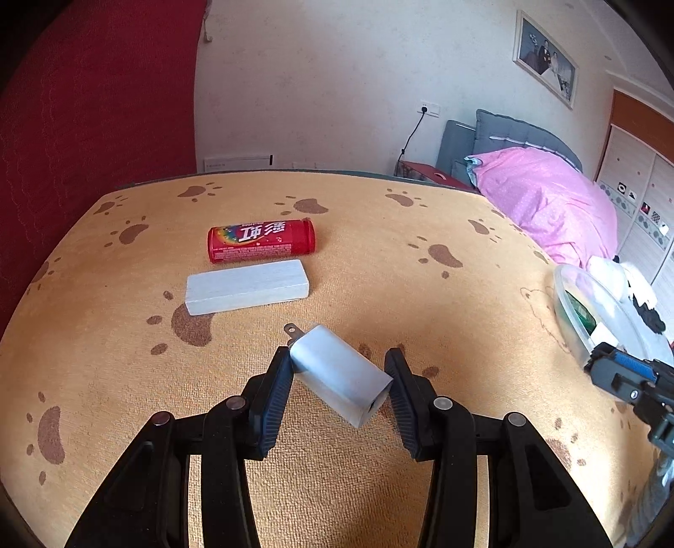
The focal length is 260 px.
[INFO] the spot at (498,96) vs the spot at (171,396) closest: the spot at (171,396)
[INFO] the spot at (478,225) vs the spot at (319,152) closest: the spot at (478,225)
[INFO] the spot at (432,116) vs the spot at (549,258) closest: the spot at (549,258)
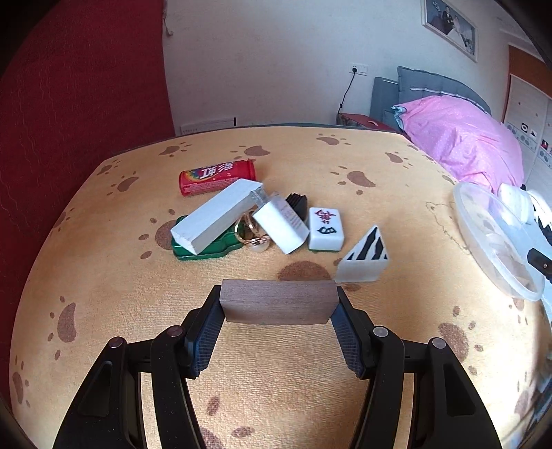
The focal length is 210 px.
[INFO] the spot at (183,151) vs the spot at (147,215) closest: the spot at (147,215)
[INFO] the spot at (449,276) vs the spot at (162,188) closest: the spot at (449,276)
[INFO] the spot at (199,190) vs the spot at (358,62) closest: the spot at (199,190)
